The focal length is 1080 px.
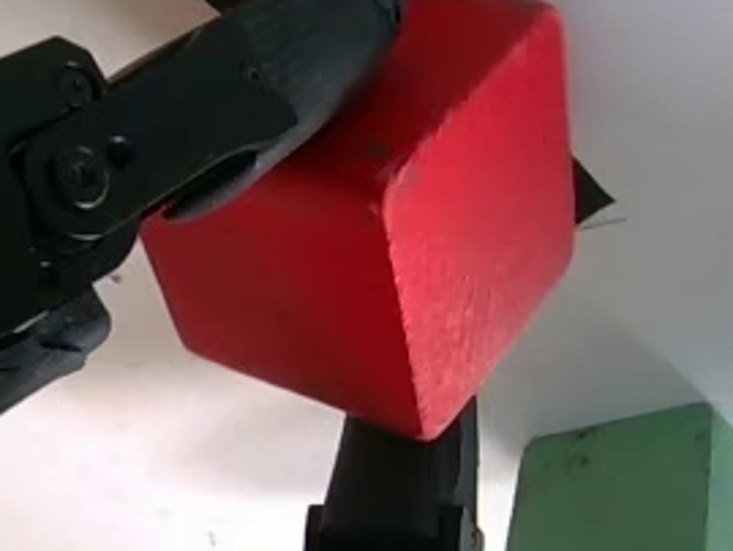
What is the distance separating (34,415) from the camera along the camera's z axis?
0.31m

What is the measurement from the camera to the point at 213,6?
189mm

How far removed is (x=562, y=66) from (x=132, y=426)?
179 millimetres

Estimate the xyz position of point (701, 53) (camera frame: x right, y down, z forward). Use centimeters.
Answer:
(5.1, -3.3, 17.8)

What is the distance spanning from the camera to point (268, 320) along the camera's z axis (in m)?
0.15

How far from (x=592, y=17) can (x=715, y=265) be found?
59mm

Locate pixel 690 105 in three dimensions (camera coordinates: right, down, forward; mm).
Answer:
(51, -27, 186)

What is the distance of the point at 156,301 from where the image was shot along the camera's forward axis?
0.25 m

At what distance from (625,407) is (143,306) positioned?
11.4 centimetres

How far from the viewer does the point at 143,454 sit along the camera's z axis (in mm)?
310

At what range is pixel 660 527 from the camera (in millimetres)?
224

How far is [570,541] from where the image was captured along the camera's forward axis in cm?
23.5

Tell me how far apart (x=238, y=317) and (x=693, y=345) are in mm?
109

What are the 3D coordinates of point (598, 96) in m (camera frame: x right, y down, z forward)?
(0.037, -0.029, 0.188)

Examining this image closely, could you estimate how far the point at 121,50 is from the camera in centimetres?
20.0

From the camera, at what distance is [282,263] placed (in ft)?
0.47

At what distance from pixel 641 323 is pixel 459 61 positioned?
0.320 ft

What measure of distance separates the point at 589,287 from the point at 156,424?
13.2 cm
